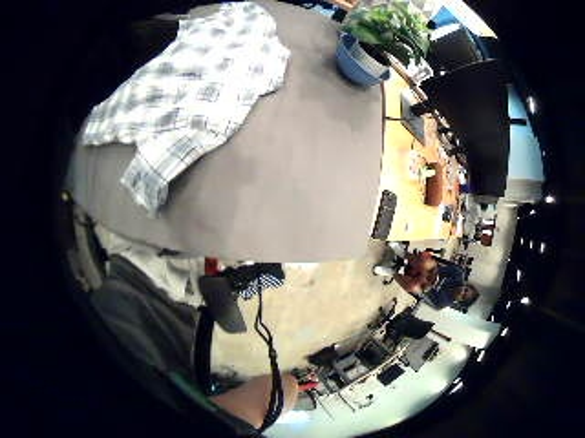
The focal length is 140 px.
**How far from the camera would you say the point at (x=377, y=229) is? Tell me briefly.**
The camera sees the point at (x=377, y=229) at a depth of 0.424 m.

